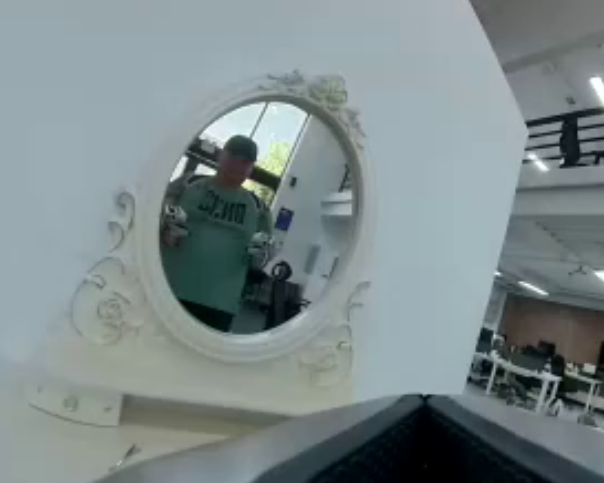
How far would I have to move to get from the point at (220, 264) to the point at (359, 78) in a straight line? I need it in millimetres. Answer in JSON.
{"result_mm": 577}
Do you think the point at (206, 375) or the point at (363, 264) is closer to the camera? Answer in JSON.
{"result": "point at (206, 375)"}
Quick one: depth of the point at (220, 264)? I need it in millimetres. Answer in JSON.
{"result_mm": 781}
